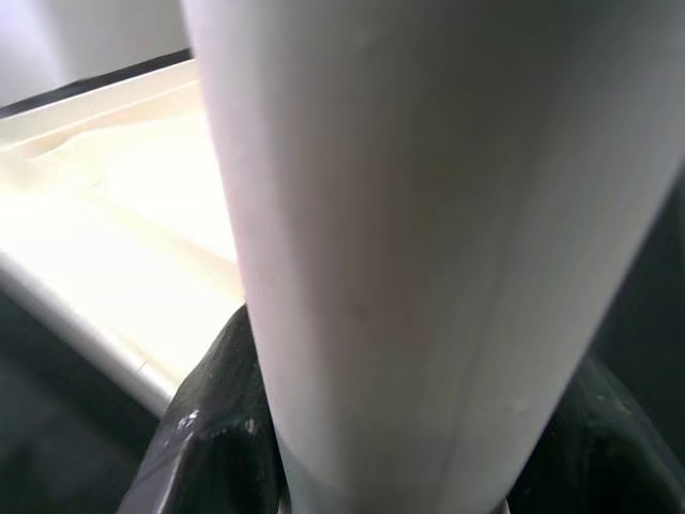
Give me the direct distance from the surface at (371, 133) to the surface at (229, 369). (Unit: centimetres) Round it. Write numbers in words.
Four centimetres
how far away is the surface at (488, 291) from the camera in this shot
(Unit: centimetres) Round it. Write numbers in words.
Five centimetres
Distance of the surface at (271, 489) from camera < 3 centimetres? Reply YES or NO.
NO
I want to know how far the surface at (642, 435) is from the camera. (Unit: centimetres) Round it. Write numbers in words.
Six centimetres
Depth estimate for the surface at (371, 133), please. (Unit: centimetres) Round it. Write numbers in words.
Four centimetres
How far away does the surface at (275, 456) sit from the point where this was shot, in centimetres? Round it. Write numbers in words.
Six centimetres
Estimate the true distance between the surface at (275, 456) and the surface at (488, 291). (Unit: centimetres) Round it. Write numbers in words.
Four centimetres
